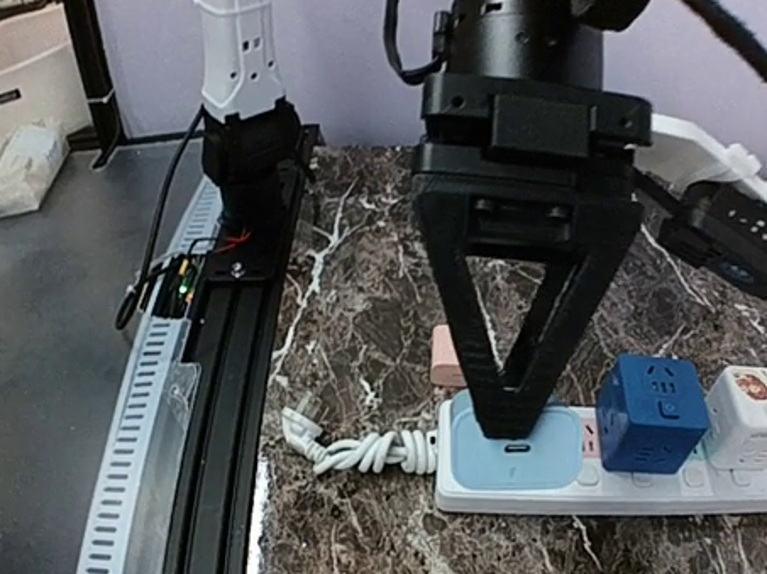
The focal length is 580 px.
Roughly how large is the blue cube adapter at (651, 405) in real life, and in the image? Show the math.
Actual size ≈ 8.1 cm
Edges: (651, 356), (651, 473)
Size in the image = 473 − 356 = 117 px
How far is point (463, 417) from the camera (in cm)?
40.9
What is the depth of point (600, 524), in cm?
40.0
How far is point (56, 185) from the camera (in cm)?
61.6
